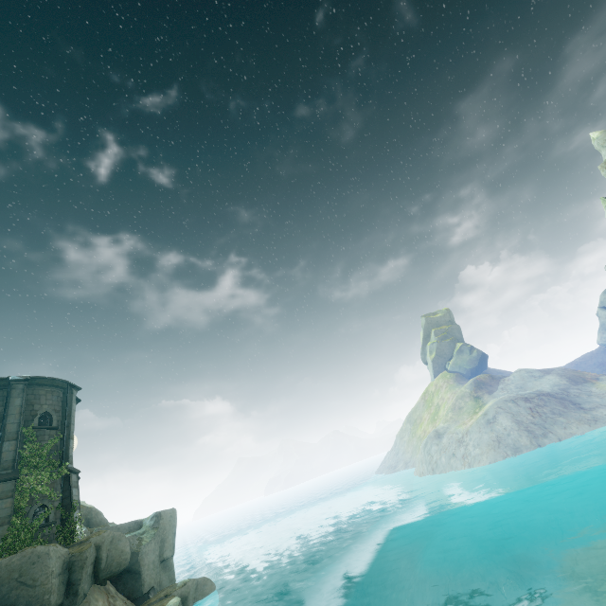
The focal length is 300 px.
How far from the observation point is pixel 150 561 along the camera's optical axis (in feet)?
63.8

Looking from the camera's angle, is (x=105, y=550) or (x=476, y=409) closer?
(x=105, y=550)

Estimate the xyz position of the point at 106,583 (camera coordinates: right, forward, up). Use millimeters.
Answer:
(-10831, 16703, -15476)

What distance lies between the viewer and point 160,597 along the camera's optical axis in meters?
16.9

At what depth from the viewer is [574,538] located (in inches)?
733

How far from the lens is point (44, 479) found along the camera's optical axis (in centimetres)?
1742

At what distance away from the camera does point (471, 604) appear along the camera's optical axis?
18.2 m

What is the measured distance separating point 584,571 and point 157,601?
939 inches

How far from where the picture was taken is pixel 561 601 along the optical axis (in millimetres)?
15758

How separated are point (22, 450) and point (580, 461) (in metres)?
37.4

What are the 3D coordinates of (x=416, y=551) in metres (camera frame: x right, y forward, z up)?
(9.87, 26.44, -21.69)

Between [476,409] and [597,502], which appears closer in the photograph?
[597,502]

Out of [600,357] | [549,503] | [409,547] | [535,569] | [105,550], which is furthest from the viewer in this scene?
[600,357]

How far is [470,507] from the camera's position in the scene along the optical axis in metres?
23.9

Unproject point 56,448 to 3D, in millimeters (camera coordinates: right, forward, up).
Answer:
(-15531, 19078, -9152)

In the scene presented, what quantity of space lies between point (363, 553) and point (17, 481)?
32.6m

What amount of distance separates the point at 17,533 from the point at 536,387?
45.3 m

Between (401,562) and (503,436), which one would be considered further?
(503,436)

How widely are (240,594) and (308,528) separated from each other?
15.6 meters

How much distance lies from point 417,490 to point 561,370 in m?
22.4

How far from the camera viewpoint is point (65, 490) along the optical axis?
60.0 feet

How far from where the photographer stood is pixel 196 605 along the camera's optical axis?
17.5 metres

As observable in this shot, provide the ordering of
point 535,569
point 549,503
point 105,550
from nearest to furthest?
point 105,550 → point 535,569 → point 549,503
